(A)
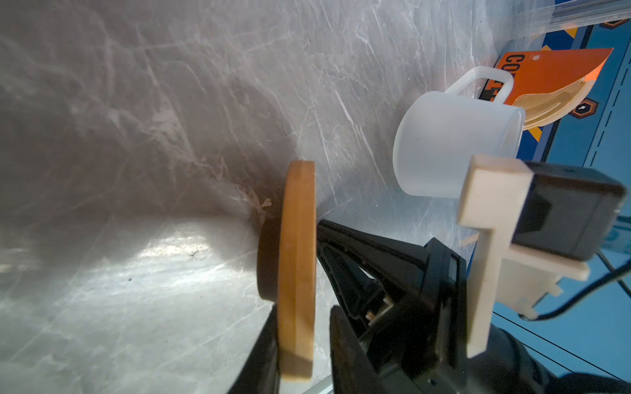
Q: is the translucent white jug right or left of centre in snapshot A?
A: Right.
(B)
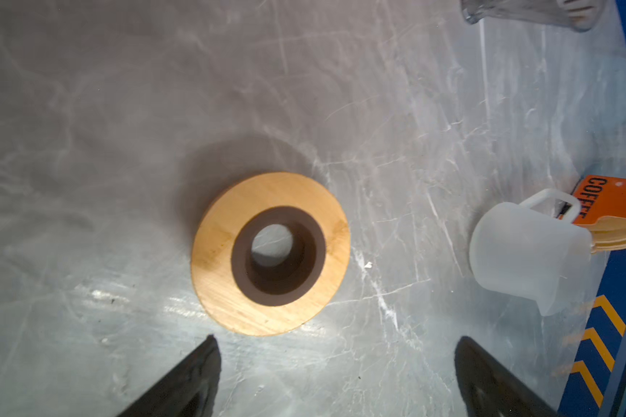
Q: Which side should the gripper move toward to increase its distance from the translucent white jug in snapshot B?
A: Left.
